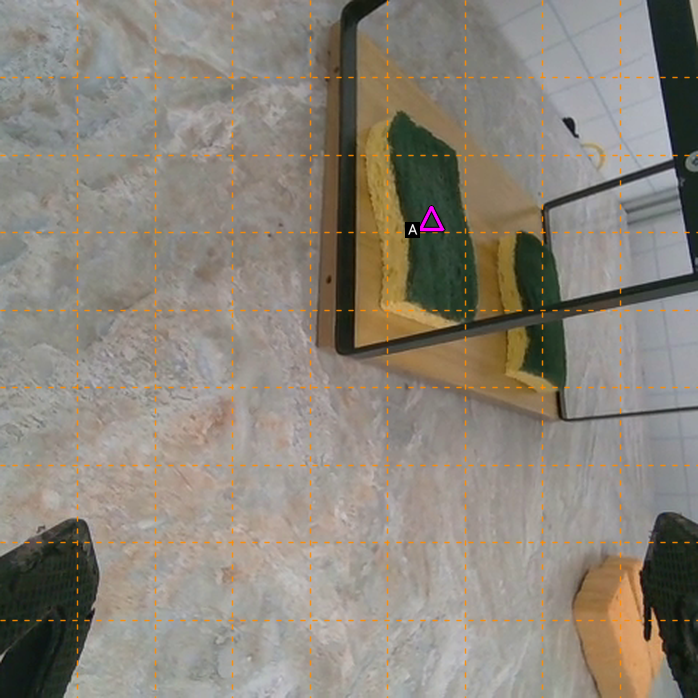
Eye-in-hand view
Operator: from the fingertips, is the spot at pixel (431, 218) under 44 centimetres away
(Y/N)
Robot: Y
